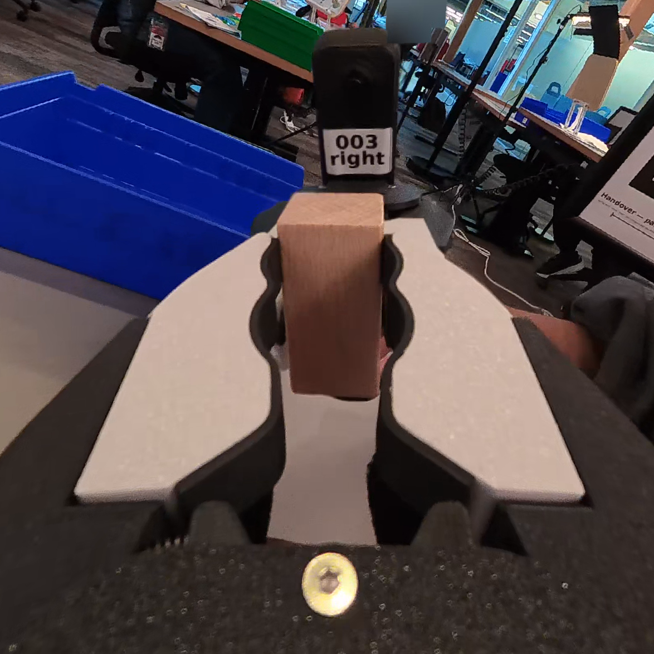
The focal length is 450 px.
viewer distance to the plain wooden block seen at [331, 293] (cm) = 12.9
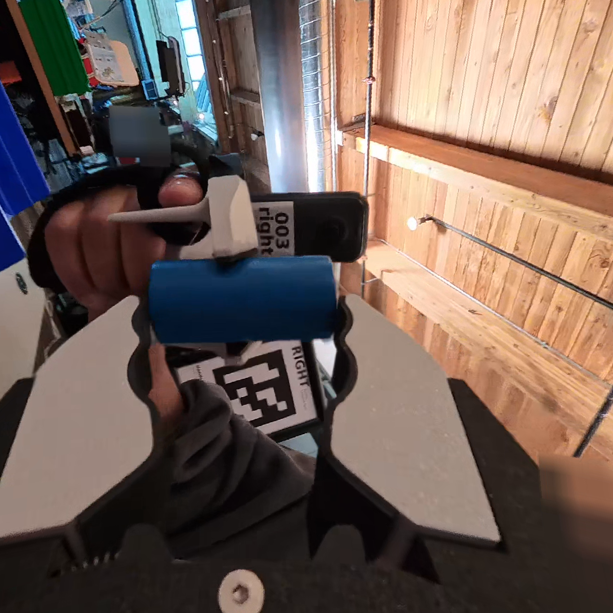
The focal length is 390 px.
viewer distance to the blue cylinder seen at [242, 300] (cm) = 12.2
